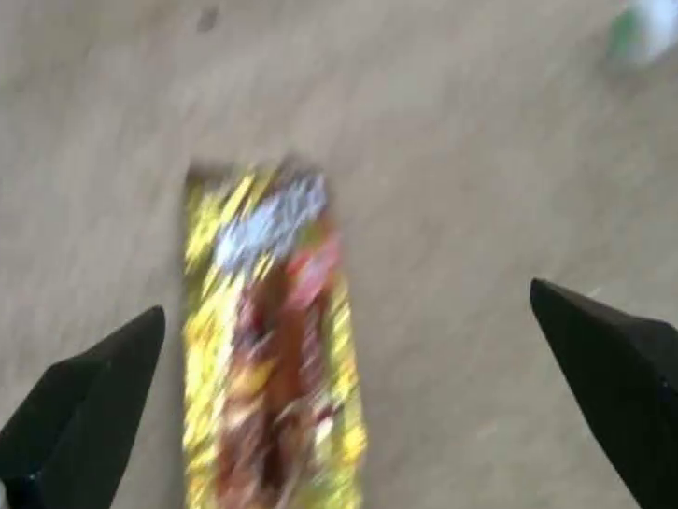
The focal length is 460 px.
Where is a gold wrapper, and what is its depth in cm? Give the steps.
Position in the image: (275, 372)
Opposite edges: (184, 375), (357, 375)
Apparent size = 357 - 184 = 173 px
Physical size: about 7.4 cm
Depth = focal length * physical size / apparent size = 460 * 7.4 / 173 = 19.7 cm
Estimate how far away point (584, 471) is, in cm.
19.7
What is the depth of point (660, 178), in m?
0.266
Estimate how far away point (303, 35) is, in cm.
29.6
